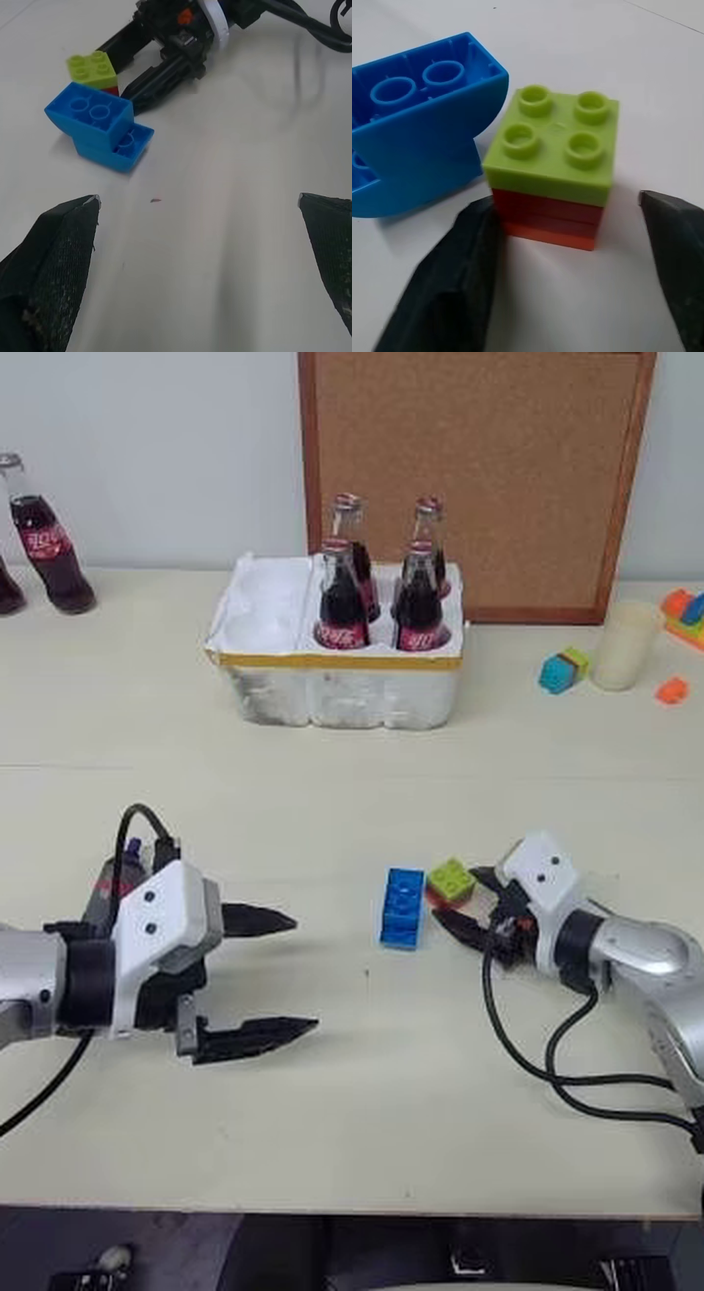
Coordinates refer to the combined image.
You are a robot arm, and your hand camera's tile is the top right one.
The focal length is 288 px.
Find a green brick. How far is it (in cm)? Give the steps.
Position in the image: (555, 143)
Edge pixels: (498, 132), (614, 152)
Size in pixels = √((614 − 498)² + (152 − 132)²) = 118 px
Actual size ≈ 3.1 cm
Depth = focal length × actual size / size in pixels = 288 × 3.1 / 118 = 7.6 cm
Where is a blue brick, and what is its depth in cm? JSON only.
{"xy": [408, 146], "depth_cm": 8.4}
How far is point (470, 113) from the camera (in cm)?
9.0
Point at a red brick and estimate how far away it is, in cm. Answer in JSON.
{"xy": [548, 213], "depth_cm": 8.3}
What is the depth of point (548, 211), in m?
0.083
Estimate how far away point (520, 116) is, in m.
0.083
